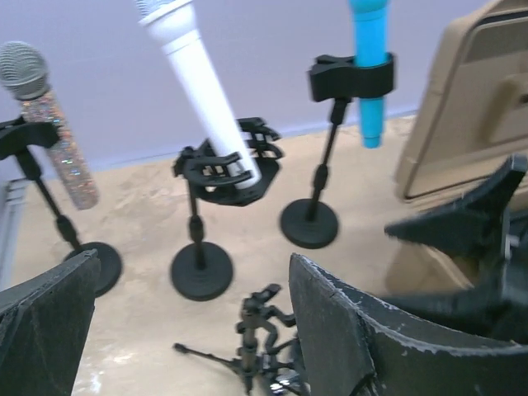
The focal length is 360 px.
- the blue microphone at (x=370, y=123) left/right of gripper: Right.
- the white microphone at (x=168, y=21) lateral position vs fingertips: Left by 3 cm.
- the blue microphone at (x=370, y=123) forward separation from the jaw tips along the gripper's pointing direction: 29 cm.
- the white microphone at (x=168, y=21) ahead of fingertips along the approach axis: 23 cm.
